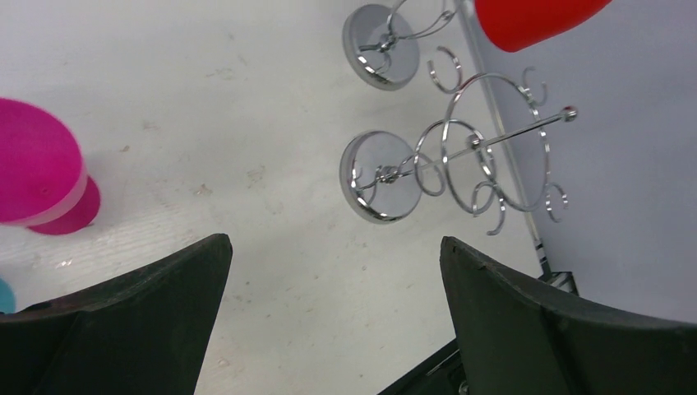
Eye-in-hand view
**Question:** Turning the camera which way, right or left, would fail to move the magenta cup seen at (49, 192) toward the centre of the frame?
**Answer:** right

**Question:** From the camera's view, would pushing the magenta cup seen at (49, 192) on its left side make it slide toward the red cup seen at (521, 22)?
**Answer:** yes

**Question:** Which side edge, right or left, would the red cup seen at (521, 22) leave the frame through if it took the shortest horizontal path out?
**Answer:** right

